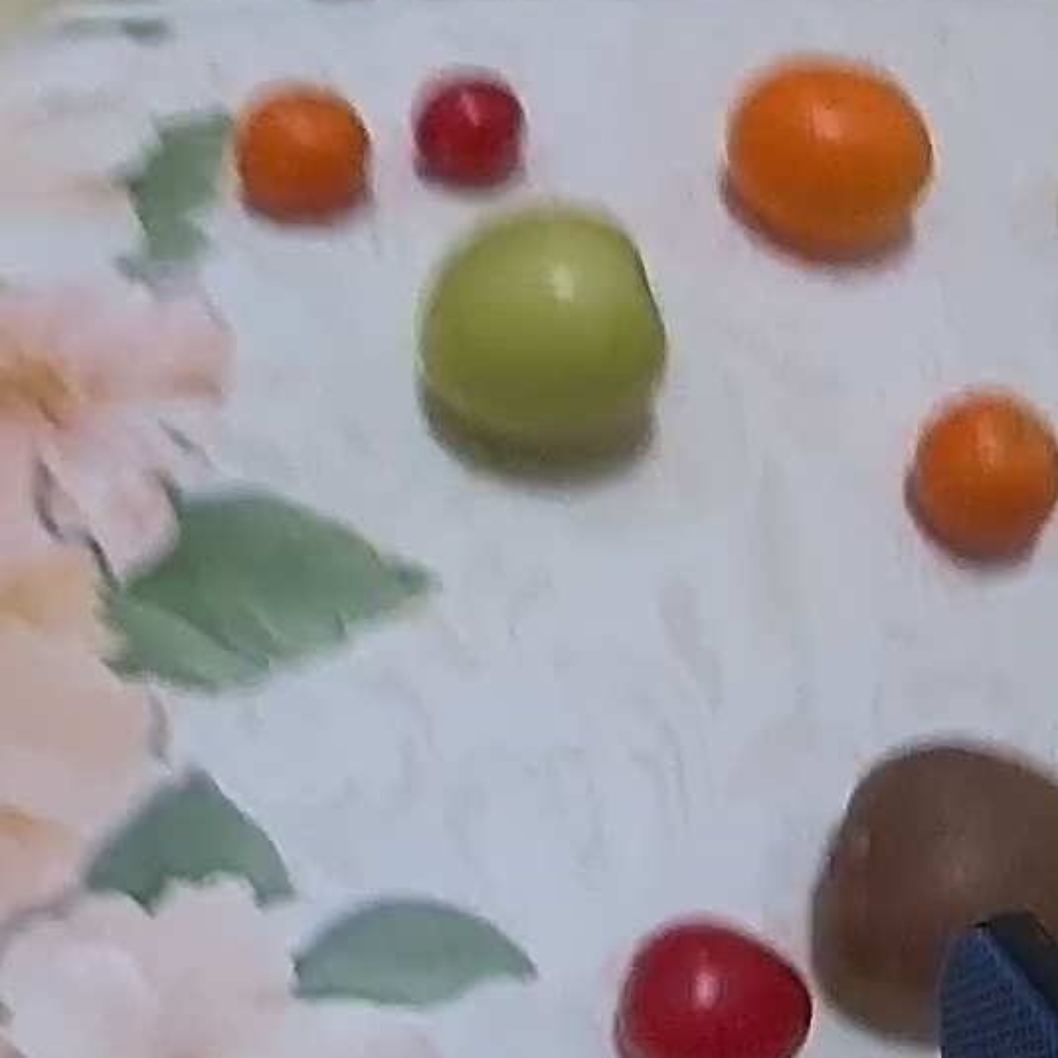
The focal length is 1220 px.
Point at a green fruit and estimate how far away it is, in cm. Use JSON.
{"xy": [536, 321], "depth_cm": 24.9}
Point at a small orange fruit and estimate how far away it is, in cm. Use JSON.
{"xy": [833, 151], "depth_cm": 30.0}
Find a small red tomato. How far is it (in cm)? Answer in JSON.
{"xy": [712, 1009], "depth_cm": 19.4}
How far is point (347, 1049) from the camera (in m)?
0.208
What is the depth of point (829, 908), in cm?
21.0
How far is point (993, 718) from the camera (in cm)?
25.3
